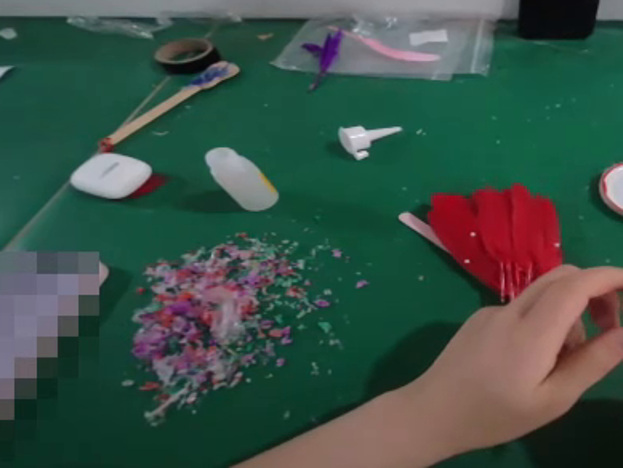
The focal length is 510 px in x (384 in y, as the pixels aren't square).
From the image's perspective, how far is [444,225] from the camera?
32.5cm

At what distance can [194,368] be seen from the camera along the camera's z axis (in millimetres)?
337

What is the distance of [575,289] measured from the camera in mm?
188

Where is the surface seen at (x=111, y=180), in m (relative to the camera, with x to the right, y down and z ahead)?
(-0.148, -0.058, 0.452)

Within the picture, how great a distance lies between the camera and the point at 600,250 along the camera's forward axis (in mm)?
301

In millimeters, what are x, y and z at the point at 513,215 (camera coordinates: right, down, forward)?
(131, -15, 309)

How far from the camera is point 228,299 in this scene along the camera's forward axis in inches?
13.94

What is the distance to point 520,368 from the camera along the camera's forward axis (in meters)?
0.20

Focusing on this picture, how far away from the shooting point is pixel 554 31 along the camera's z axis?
0.45 meters

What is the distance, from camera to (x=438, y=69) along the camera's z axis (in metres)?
0.46

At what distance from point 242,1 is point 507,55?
30.6cm

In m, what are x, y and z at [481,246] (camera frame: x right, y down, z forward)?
(0.107, 0.012, 0.304)

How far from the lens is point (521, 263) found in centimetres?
29.1
